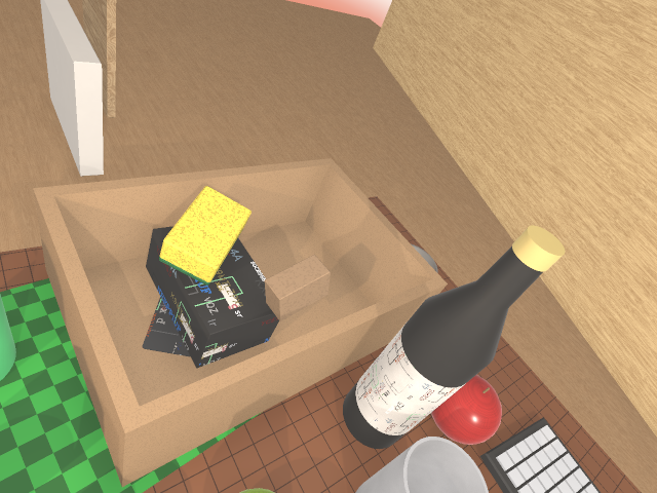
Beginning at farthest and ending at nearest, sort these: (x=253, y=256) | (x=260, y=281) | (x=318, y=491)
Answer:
(x=253, y=256)
(x=260, y=281)
(x=318, y=491)

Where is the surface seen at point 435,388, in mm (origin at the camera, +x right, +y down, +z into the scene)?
(96, 127, 365)

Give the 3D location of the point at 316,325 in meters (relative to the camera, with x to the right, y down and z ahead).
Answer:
(-0.016, 0.105, 0.545)

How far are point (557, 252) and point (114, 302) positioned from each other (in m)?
0.447

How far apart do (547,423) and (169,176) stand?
0.583m

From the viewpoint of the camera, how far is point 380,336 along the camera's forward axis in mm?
508

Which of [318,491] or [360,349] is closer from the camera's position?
[318,491]

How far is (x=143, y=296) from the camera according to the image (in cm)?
48.5

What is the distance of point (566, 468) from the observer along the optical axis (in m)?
0.510

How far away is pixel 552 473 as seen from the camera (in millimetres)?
498

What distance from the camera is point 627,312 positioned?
2.120 m

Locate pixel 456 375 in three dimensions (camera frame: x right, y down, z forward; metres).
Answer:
(0.109, 0.110, 0.348)

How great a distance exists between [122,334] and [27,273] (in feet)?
0.434

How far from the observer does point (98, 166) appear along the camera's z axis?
6.050ft

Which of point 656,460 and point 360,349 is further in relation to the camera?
point 656,460

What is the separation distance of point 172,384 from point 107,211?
0.652 ft

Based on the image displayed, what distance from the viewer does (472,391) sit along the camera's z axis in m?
0.468

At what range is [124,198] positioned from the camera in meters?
0.444

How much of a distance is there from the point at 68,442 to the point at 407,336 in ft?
1.038

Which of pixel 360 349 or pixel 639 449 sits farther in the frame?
pixel 639 449

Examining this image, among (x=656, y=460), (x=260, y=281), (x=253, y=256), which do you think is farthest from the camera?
(x=656, y=460)

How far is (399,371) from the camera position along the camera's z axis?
14.98 inches

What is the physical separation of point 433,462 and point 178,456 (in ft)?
0.793
